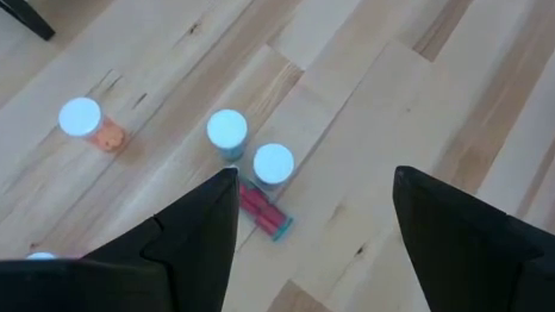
Where along the depth axis is the white cap at (80, 116), counting from the camera?
(a) 44.0 cm
(b) 14.2 cm
(c) 8.1 cm
(d) 25.0 cm
=> d
Would the white cap at (80, 116) make it through a 5 cm-wide passage?
(a) Yes
(b) No
=> a
